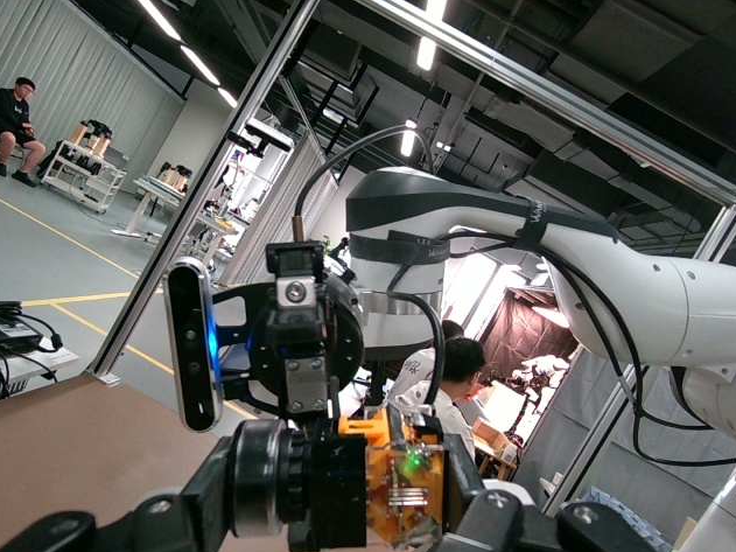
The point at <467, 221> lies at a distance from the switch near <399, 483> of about 12 inches.
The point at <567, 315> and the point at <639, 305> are 3 inches apart.
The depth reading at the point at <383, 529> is 5 inches.
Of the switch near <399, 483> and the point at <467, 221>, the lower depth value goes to the switch near <399, 483>.
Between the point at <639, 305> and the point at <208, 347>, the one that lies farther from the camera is the point at <639, 305>.
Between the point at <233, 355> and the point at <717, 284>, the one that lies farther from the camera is the point at <717, 284>.
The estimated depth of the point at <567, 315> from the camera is 18 inches.
